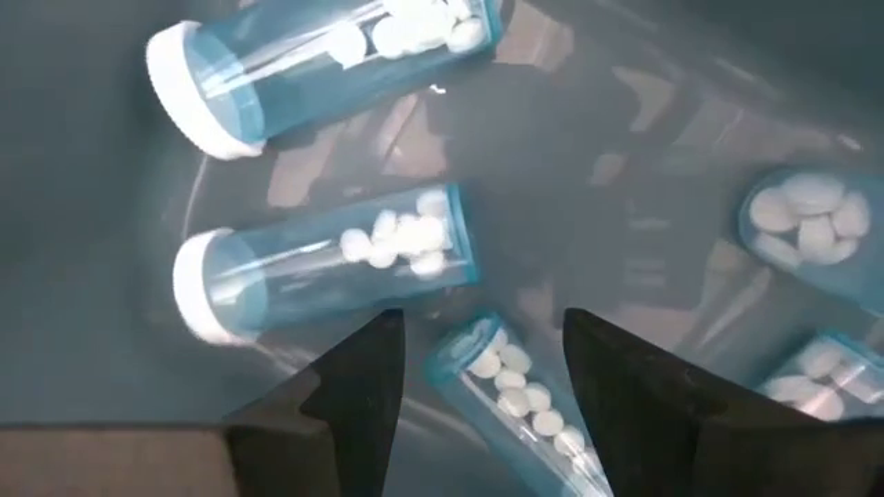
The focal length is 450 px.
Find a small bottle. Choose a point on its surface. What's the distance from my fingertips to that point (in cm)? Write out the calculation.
Where the fingertips would meet: pixel (486, 330), depth ≈ 11.0 cm
Small bottle: pixel (263, 278), depth ≈ 9.6 cm
Forward = object depth − fingertip depth = 9.6 − 11.0 = -1.4 cm
Right of the fingertips ≈ -4.9 cm
Down from the fingertips ≈ -1.4 cm
Total distance = √(forward² + right² + down²) = √((-1.4)² + (-4.9)² + (-1.4)²) = 5.3 cm
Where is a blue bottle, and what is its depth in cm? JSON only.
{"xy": [278, 68], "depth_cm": 8.8}
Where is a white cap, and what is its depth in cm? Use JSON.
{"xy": [188, 111], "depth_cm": 8.0}
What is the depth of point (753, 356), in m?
0.11
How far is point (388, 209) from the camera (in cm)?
9.6
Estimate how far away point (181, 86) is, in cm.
7.8
